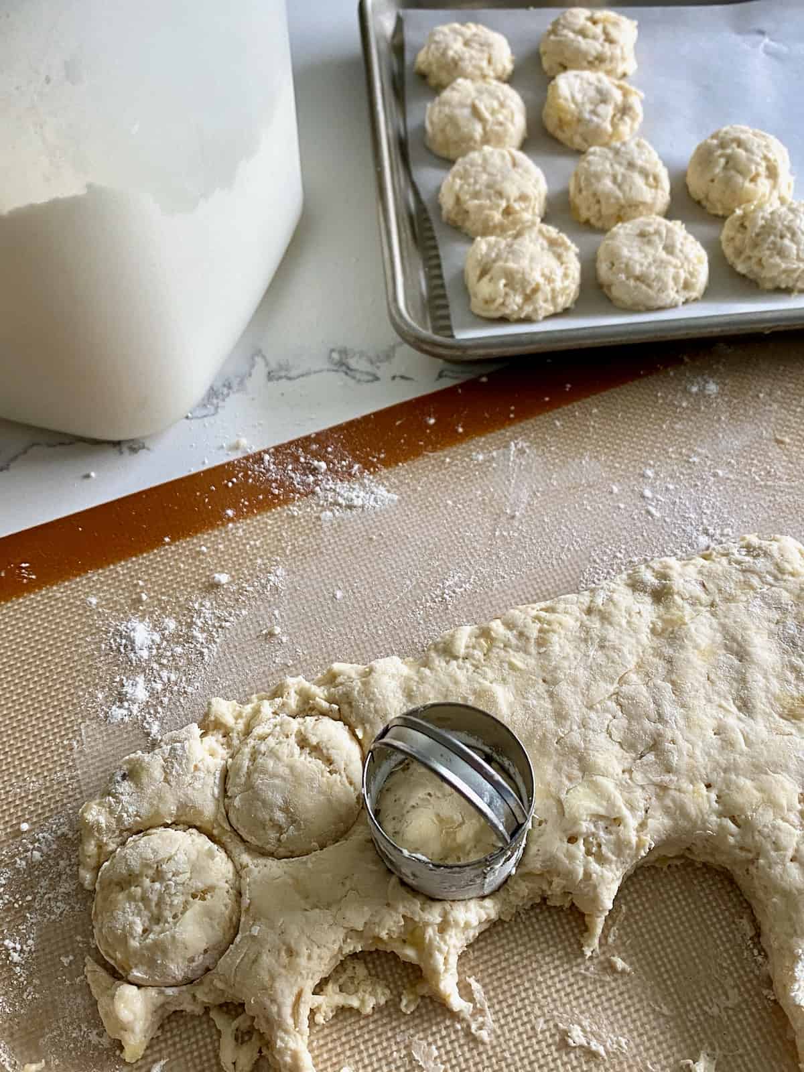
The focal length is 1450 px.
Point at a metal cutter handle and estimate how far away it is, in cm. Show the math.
Position in the image: (457, 771)
Endpoints: (391, 719), (524, 821)
Apparent size = √((524 - 391)² + (821 - 719)²) = 168 px
Real size ≈ 6.1 cm
Depth = focal length · real size / apparent size = 1450 · 6.1 / 168 = 52.6 cm
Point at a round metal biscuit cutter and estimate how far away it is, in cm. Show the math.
Position in the image: (471, 776)
Endpoints: (439, 703), (477, 896)
Apparent size = √((477 - 439)² + (896 - 703)²) = 197 px
Real size ≈ 7.2 cm
Depth = focal length · real size / apparent size = 1450 · 7.2 / 197 = 53.0 cm
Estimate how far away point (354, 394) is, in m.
0.757
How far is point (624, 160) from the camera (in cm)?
78.7
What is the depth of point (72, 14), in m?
0.531
